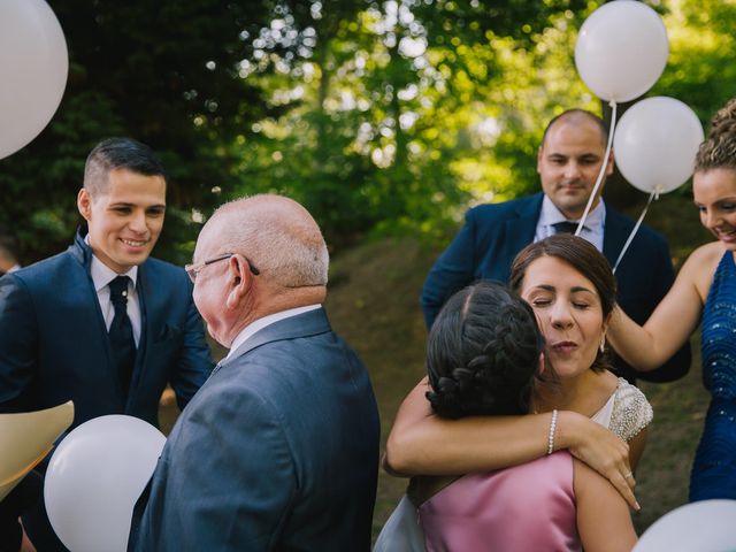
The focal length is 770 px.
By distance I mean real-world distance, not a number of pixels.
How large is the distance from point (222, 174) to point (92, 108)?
140 centimetres

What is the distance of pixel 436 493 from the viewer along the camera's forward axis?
2.02m

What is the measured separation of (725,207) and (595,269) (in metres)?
0.74

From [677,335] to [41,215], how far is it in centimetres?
536

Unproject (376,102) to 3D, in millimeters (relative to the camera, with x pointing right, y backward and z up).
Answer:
(95, -8430, 1903)

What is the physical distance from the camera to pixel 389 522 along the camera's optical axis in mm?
2125

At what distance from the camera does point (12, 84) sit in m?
2.61

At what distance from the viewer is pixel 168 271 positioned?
331 centimetres

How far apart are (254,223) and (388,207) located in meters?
6.90

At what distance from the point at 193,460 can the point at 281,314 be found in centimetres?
46

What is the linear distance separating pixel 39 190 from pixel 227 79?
202 centimetres

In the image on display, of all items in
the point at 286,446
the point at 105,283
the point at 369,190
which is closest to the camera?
the point at 286,446

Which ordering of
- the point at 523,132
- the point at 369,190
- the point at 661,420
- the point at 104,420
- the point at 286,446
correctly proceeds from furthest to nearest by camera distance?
1. the point at 523,132
2. the point at 369,190
3. the point at 661,420
4. the point at 104,420
5. the point at 286,446

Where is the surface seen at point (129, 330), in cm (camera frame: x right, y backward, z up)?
(-95, -306, -22)

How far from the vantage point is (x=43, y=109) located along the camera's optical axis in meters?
2.77

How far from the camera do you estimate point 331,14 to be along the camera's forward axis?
330 inches

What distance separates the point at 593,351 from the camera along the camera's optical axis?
7.81 feet

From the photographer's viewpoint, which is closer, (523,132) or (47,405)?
(47,405)

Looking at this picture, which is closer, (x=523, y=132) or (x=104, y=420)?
(x=104, y=420)

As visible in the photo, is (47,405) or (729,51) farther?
(729,51)

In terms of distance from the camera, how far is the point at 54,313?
286 centimetres

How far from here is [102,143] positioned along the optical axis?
316 cm

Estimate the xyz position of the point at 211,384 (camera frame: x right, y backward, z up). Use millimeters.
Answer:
(-382, -1864, -264)
